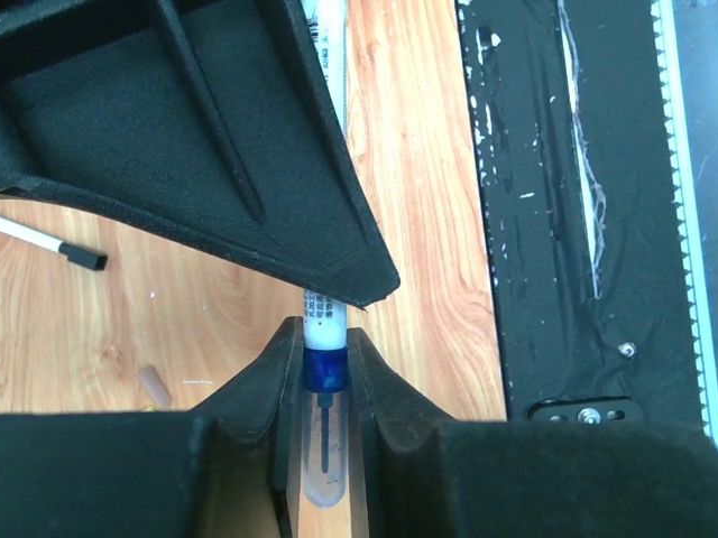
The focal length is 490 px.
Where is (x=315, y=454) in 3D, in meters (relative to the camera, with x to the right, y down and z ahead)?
(-0.011, 0.048, 0.123)

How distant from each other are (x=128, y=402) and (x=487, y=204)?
0.955ft

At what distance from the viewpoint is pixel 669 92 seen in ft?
1.04

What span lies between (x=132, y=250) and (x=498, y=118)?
270mm

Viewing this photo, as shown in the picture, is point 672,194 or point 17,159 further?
point 672,194

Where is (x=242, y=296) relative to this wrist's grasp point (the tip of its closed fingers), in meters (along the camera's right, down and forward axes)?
(-0.072, -0.001, 0.188)

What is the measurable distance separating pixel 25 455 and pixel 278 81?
0.293ft

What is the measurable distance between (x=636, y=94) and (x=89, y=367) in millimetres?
419

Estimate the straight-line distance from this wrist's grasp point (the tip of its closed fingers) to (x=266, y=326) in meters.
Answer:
0.20

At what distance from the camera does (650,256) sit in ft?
1.04

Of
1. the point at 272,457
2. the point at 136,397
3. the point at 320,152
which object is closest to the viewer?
the point at 272,457

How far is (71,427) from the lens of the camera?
0.107 feet

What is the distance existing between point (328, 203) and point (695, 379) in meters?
0.31

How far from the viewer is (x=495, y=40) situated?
0.32m

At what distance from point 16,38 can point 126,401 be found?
322 millimetres

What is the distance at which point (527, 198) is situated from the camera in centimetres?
32.4

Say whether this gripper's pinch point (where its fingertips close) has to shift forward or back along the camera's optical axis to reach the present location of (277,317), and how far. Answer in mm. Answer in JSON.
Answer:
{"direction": "forward", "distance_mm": 187}

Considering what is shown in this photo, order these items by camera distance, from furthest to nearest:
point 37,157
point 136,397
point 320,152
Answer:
point 136,397 > point 320,152 > point 37,157

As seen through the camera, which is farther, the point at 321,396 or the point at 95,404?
the point at 95,404

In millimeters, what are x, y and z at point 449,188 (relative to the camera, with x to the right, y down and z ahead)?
(60, -53, 328)

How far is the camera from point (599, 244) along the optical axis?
1.050 ft

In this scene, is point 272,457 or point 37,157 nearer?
point 272,457

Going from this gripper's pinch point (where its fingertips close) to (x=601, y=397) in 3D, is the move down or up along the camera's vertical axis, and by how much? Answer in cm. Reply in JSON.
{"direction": "down", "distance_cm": 6.3}

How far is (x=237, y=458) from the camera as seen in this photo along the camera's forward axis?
0.04m

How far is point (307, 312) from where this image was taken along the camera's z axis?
0.393 feet

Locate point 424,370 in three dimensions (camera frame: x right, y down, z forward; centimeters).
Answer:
(4.4, 6.9, 33.1)

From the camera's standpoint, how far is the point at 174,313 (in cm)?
34.0
